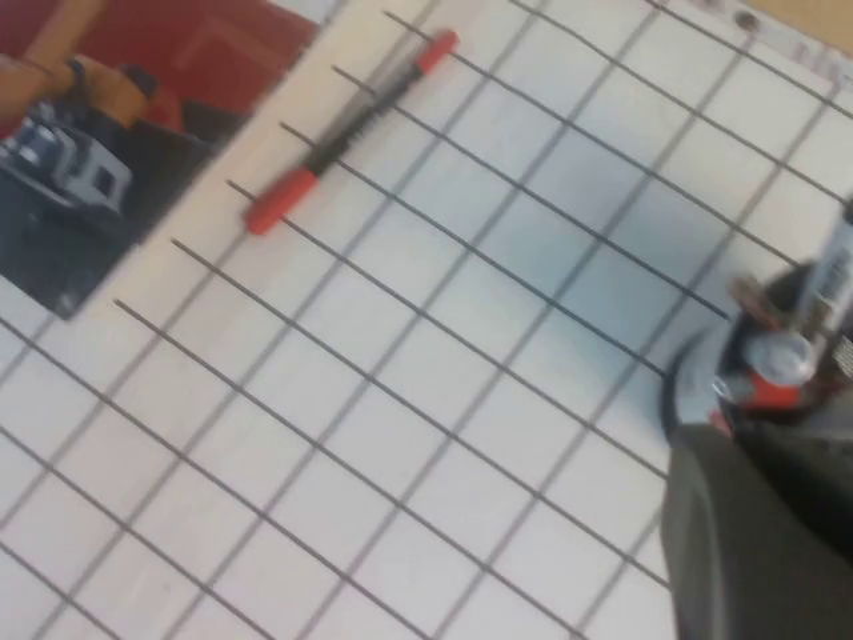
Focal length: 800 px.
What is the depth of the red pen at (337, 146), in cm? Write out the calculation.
Physical size ≈ 14.3 cm
Opposite edges: (248, 228), (457, 38)
Apparent size = √((457 - 248)² + (228 - 38)²) = 282 px
Depth = focal length · physical size / apparent size = 800 · 14.3 / 282 = 40.6 cm
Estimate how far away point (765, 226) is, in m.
0.38
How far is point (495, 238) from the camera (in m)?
0.39
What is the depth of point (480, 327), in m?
0.38
